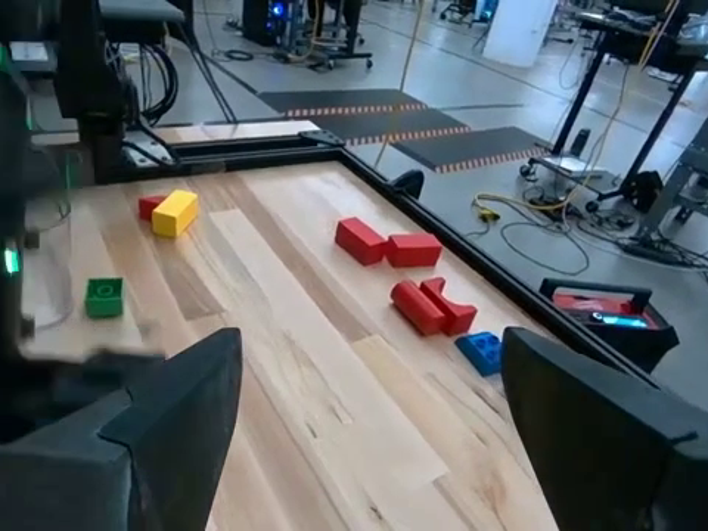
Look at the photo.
Q1. Poking the blue block at pixel (481, 345) so it drifts toward the green block at pixel (103, 289): right or left side, as the camera sees it?
A1. Right

Q2. Suppose the blue block at pixel (481, 345) is centered in the frame; which way should the camera turn to center the green block at pixel (103, 289) instead, right or left?
A2. Left

